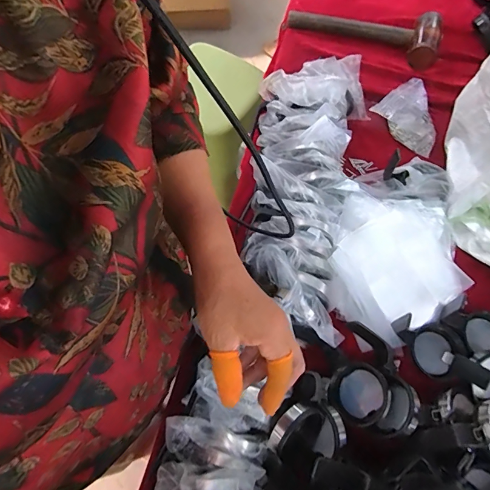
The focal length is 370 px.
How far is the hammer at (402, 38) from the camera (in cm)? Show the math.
Opposite edges: (285, 25), (441, 26)
Actual size parallel to the image plane ≈ 30.7 cm
Apparent size = √((441 - 285)² + (26 - 25)²) = 156 px
Depth = focal length × actual size / apparent size = 370 × 30.7 / 156 = 72.8 cm
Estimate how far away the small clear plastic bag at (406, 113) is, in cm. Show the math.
Opposite edges: (380, 100), (429, 156)
Actual size parallel to the image plane ≈ 13.0 cm
Apparent size = √((429 - 380)² + (156 - 100)²) = 74 px
Depth = focal length × actual size / apparent size = 370 × 13.0 / 74 = 65.0 cm
